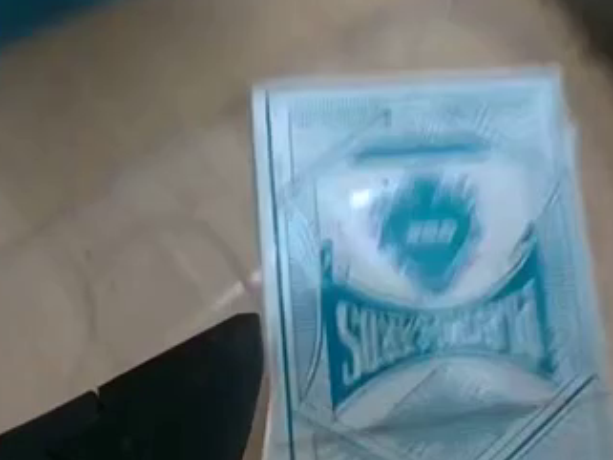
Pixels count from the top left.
the point at [342, 96] or the point at [94, 41] in front ... point at [342, 96]
distance between the point at [342, 96] and the point at [470, 123] (cm) ... 3.1
the point at [526, 228]-the point at [84, 209] closer to camera ... point at [526, 228]
3D dist the point at [84, 209] to the point at [163, 119] (cm) ... 3.1
farther object (the point at [392, 228] | the point at [163, 119]) ... point at [163, 119]
